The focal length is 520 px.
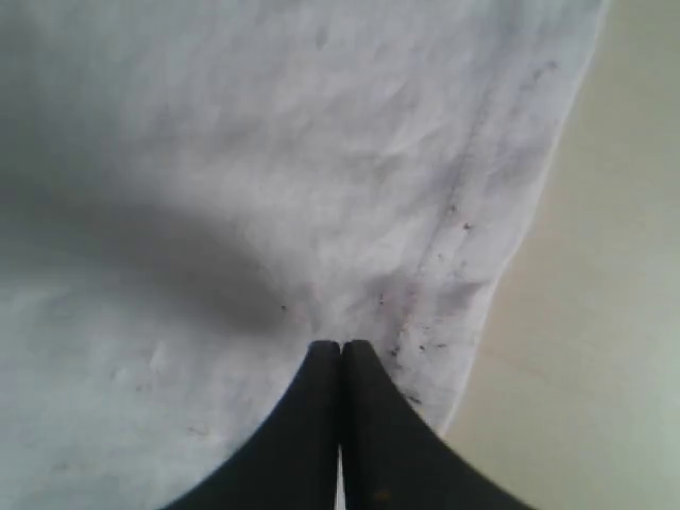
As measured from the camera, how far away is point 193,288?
13.4 centimetres

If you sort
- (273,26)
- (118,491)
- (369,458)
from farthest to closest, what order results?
1. (118,491)
2. (273,26)
3. (369,458)

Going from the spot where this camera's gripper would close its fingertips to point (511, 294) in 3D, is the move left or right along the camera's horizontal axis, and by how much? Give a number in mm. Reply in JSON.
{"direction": "right", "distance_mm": 45}

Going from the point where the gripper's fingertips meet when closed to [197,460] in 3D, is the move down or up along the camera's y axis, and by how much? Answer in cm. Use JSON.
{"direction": "down", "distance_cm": 3.0}

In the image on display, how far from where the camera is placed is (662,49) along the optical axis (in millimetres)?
121

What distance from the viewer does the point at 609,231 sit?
0.130m

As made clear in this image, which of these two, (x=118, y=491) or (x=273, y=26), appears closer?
(x=273, y=26)

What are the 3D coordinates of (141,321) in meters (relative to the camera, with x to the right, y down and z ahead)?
(-0.051, 0.022, 0.136)

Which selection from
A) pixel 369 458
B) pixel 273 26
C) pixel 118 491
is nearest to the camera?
pixel 369 458

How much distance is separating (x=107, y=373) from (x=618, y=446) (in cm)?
13.8

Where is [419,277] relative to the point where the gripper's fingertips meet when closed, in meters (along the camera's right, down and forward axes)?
(0.021, -0.021, 0.013)

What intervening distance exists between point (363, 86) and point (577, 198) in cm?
5.8

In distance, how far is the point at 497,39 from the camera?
12.1cm

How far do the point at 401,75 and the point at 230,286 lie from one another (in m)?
0.067

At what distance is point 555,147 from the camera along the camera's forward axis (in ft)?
0.412

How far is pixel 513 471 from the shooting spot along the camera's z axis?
0.476ft

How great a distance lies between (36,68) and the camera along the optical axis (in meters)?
0.121

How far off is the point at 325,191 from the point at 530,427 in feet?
0.276

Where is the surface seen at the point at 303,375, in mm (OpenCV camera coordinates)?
(-7, 26, 98)

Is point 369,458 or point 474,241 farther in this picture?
point 474,241

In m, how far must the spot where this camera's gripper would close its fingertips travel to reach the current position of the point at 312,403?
0.033

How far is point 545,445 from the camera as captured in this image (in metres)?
0.143

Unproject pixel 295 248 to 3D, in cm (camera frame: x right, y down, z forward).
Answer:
(-1.1, 0.3, 13.2)

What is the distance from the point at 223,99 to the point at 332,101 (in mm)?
26

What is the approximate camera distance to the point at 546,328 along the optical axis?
0.444ft
